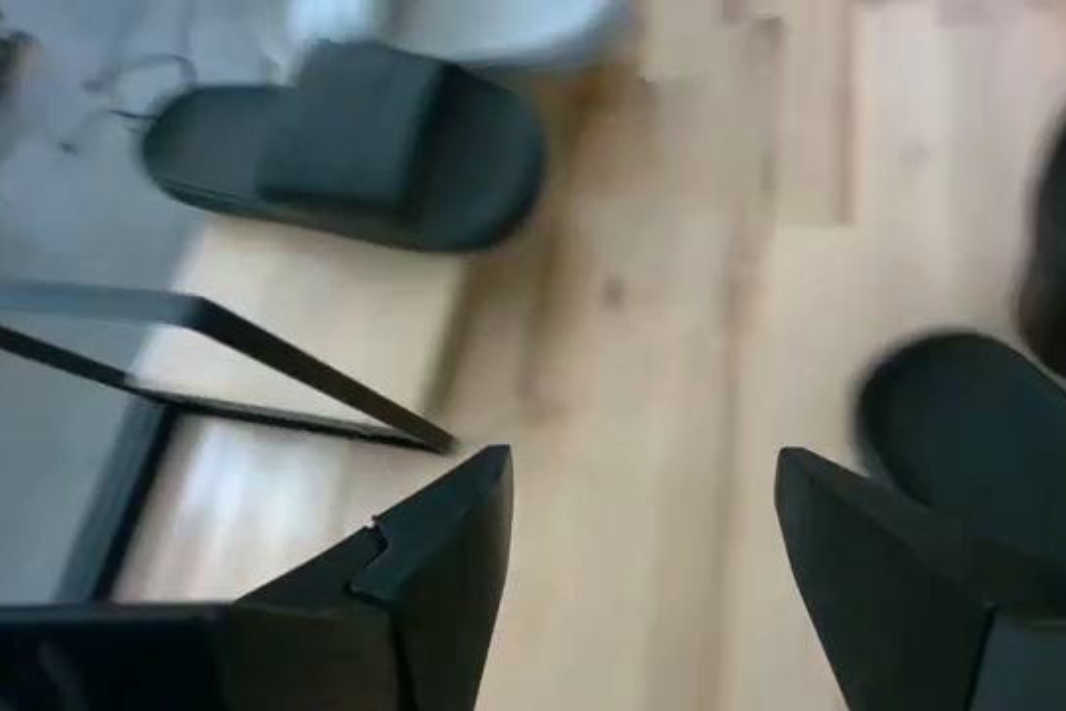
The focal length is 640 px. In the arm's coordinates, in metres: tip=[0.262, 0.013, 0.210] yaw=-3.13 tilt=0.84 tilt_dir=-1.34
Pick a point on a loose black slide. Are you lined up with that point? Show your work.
Loose black slide: pixel (1017, 465)
Going straight down, the gripper lands at: (722, 606)
Gap right in the picture ≈ 0.132 m
Gap up in the picture ≈ 0.050 m
Picture right, in the arm's axes = (cos(yaw), sin(yaw)) = (cos(-3.13), sin(-3.13)) = (-1.000, -0.012)
Picture up, in the arm's axes = (-sin(yaw), cos(yaw)) = (0.012, -1.000)
Move = gap right × picture right + gap up × picture up = 0.132 × (-1.000, -0.012) + 0.050 × (0.012, -1.000) = (-0.131, -0.052) m
Goal = tip + move = (0.262, 0.013) + (-0.131, -0.052) = (0.131, -0.039) m
Length of the move = √((-0.131)² + (-0.052)²) = 0.141 m
Lined up (within 0.02 m)? 0.141 ≥ 0.02, so no
